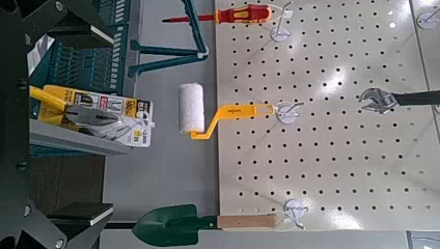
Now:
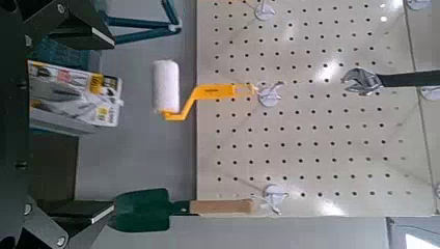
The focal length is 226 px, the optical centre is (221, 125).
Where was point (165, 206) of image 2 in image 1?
[194, 221]
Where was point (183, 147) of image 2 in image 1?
[204, 163]
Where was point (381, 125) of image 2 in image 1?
[397, 140]
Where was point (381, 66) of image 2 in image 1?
[394, 83]
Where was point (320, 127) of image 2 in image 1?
[337, 142]
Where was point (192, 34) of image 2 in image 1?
[212, 56]
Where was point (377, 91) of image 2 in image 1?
[392, 108]
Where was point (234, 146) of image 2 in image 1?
[254, 162]
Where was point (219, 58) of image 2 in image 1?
[238, 78]
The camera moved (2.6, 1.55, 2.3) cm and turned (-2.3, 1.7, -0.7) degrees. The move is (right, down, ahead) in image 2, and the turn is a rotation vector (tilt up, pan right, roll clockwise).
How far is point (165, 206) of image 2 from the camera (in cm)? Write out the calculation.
Match in image 1: (194, 221)
Lens distortion: small
With the camera's turn undone = (194, 221) rotated by (2.3, -1.7, 0.7) degrees = (187, 210)
Shift in x = 187 - 165 = 22 px
Pixels from centre = 187 - 221 = -34 px
Depth = (focal length * move right - pixels from centre * move ahead) / shift = (226 * 2.6 - (-34) * 2.3) / 22 = (587.6 - (-78.2)) / 22 = 665.8 / 22 = 30.3 cm
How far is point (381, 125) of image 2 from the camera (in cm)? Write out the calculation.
Match in image 1: (397, 140)
Lens distortion: small
With the camera's turn undone = (397, 140) rotated by (2.3, -1.7, 0.7) degrees = (386, 133)
Shift in y = 133 - 125 = 8 px, too small to triangulate
Depth by eye: about 39.3 cm
